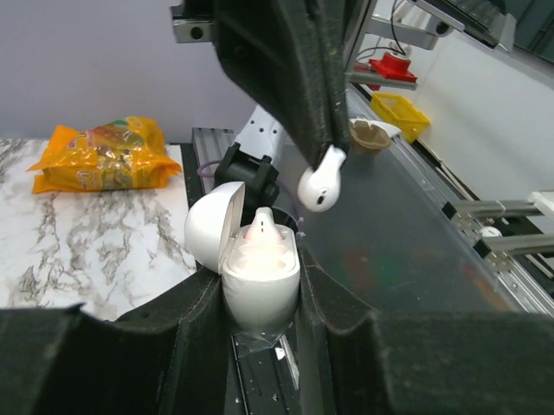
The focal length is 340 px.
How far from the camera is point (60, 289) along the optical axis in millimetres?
420

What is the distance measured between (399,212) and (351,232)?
0.151 metres

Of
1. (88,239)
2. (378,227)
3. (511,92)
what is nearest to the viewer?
(88,239)

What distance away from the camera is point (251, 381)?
39.5cm

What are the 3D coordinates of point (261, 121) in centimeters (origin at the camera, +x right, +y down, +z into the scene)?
(-2.4, -12.2, 45.7)

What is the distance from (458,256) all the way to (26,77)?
850 mm

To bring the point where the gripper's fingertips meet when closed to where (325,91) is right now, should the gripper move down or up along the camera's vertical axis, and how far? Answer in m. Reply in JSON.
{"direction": "up", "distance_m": 0.061}

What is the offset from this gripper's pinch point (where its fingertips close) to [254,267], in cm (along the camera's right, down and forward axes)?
(-0.1, -0.2, -4.9)

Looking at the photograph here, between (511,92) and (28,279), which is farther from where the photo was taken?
(511,92)

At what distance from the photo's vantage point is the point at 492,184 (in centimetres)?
228.6

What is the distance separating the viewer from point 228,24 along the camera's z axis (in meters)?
0.142

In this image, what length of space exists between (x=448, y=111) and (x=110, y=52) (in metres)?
2.662

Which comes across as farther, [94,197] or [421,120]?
[421,120]

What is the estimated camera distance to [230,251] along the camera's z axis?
0.111 meters

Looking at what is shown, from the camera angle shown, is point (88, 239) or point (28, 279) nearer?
point (28, 279)

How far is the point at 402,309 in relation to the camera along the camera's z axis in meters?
0.522

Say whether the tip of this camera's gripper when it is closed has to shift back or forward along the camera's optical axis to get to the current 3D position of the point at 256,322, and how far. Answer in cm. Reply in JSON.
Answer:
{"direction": "back", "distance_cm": 5.1}

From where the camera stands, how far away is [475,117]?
2.400m

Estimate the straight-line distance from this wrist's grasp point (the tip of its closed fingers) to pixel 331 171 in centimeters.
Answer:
5.3

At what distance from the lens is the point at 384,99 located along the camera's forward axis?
3130 millimetres

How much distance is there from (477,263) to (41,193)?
0.775 metres

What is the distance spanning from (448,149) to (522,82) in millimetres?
669

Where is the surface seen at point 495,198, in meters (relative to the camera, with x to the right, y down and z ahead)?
(1.461, -0.089, 2.268)

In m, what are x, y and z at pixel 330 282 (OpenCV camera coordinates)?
(0.015, 0.021, 0.102)

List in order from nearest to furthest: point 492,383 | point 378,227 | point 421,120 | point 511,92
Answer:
point 492,383 < point 378,227 < point 511,92 < point 421,120

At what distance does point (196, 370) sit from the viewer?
7.5cm

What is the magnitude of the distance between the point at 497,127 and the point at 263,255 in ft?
8.681
